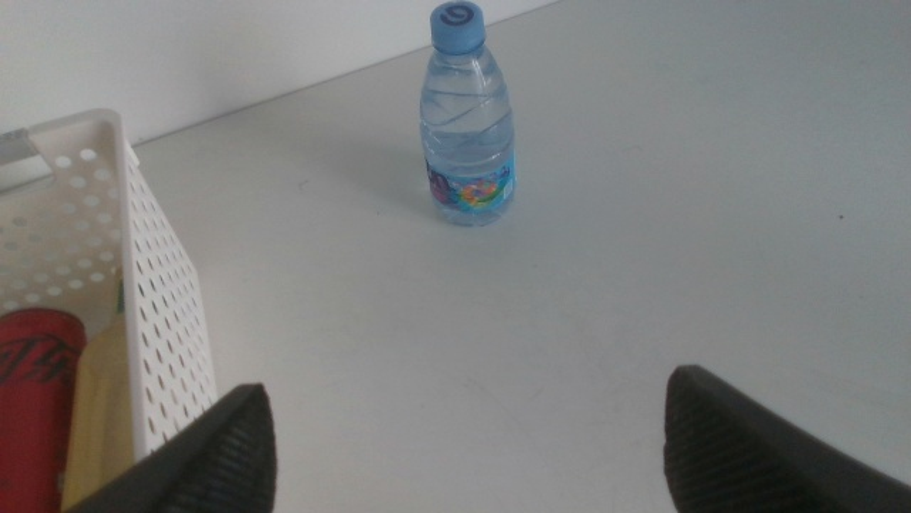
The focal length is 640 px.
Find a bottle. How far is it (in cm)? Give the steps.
Position in the image: (466, 113)
Edges: (421, 117), (510, 109)
Apparent size = √((510 - 421)² + (117 - 109)²) = 89 px
Real size ≈ 6.0 cm
Depth = focal length · real size / apparent size = 640 · 6.0 / 89 = 43.1 cm
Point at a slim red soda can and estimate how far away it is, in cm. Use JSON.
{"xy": [43, 334], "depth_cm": 41.1}
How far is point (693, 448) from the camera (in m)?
0.107
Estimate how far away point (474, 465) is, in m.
0.385
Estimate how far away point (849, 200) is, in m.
0.471
